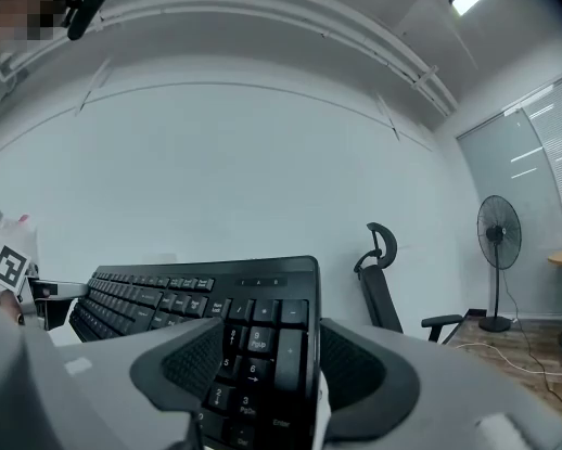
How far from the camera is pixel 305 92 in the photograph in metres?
1.034

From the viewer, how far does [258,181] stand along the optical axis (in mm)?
751

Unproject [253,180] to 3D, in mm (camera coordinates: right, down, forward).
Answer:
(-126, -207, 743)

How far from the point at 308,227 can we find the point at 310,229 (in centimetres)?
1.5

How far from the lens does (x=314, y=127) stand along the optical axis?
0.963 m

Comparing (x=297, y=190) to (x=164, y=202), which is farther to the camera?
(x=297, y=190)

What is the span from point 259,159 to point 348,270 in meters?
0.712

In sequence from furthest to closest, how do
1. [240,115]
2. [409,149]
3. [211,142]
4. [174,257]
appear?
[409,149] > [240,115] > [211,142] > [174,257]

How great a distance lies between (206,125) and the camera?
2.417 ft

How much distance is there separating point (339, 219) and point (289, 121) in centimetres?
64.2

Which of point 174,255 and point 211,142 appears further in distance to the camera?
point 211,142

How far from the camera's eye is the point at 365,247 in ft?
2.828

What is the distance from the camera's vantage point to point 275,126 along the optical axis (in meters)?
0.866

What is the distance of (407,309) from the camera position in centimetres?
88.1

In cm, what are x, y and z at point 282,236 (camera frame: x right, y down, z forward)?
(0.7, 5.3, 72.1)

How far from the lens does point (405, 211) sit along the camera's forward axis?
108.0cm

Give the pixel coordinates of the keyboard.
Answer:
(247,369)

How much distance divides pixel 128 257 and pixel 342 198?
41.69 inches
